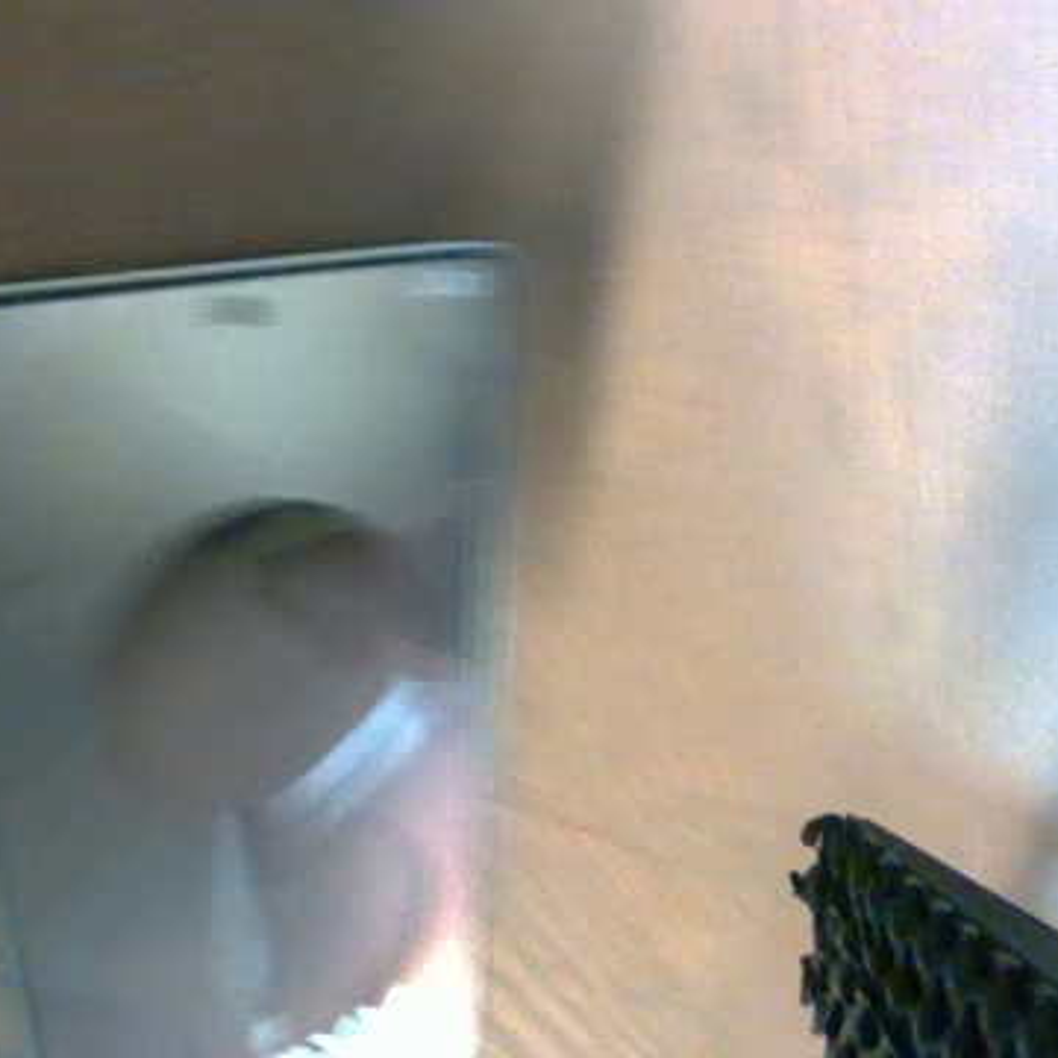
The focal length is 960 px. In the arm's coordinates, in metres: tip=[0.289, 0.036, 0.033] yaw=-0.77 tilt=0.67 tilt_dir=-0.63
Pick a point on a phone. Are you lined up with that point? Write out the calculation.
Phone: at (180, 454)
Spot straight below the gripper: (185, 678)
Gap right in the image ≈ 0.001 m
Gap up in the image ≈ 0.032 m
Image right, in the arm's axes = (cos(yaw), sin(yaw)) = (cos(-0.77), sin(-0.77)) = (0.718, -0.696)
Image up, in the arm's axes = (-sin(yaw), cos(yaw)) = (0.696, 0.718)
Move = gap right × image right + gap up × image up = 0.001 × (0.718, -0.696) + 0.032 × (0.696, 0.718) = (0.023, 0.022) m
Goal = tip + move = (0.289, 0.036) + (0.023, 0.022) = (0.312, 0.058) m
Length of the move = √(0.023² + 0.022²) = 0.032 m
Lined up (within 0.02 m)? 0.032 ≥ 0.02, so no
